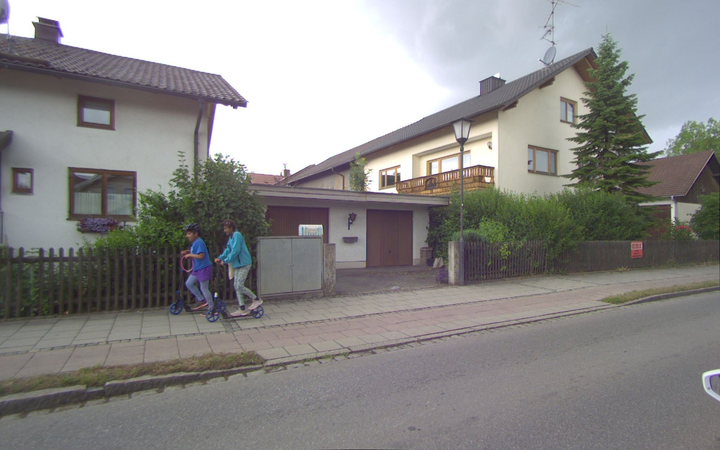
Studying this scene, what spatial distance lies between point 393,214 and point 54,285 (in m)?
11.8

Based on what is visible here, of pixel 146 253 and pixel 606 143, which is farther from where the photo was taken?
pixel 606 143

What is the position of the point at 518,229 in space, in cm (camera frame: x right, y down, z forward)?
(518, 6, 1231)

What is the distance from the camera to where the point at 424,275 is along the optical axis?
11.5 m

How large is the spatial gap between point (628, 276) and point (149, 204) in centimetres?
1304

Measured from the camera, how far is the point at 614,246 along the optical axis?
44.8ft

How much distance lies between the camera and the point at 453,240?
963 cm

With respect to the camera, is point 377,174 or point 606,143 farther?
point 377,174

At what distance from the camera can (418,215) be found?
16.2 meters

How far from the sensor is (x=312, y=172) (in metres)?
36.0

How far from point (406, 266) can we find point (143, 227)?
9.87 meters

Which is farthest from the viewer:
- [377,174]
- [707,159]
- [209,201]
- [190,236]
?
[707,159]

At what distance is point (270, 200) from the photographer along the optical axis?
13.0 metres

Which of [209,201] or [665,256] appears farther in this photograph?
[665,256]

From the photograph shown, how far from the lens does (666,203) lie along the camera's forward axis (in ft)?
109

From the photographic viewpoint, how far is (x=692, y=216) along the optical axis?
20235 mm

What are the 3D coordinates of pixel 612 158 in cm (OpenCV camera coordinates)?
(1079, -288, 1595)

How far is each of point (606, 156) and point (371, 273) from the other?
1262 cm

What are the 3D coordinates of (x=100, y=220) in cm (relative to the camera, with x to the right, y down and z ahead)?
(-658, -18, 927)

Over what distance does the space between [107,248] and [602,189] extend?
1860 centimetres

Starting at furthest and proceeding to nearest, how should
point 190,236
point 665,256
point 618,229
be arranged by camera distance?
1. point 665,256
2. point 618,229
3. point 190,236

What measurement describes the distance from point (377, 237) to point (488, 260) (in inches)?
230

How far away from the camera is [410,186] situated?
21082mm
